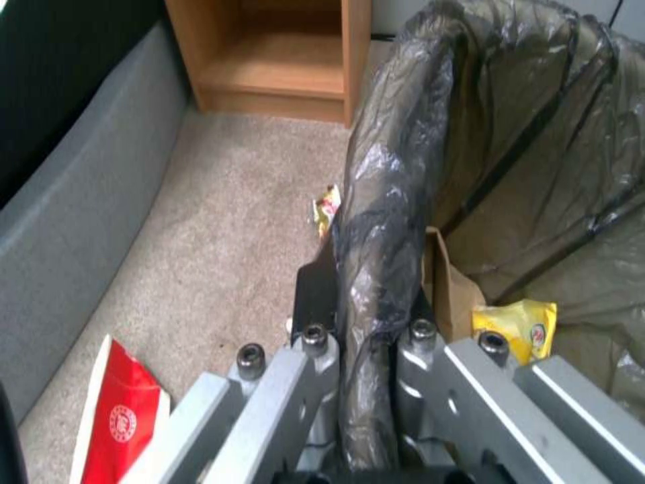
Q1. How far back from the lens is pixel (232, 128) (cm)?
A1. I'd say 80.3 cm.

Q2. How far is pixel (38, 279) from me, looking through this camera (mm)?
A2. Roughly 480 mm from the viewpoint.

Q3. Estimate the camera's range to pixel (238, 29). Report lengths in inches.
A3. 35.3 in from the camera.

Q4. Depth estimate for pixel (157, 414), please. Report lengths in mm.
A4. The camera is 483 mm from pixel (157, 414).

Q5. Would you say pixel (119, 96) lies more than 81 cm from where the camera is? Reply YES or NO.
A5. NO.

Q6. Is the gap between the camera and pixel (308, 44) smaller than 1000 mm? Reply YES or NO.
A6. YES.

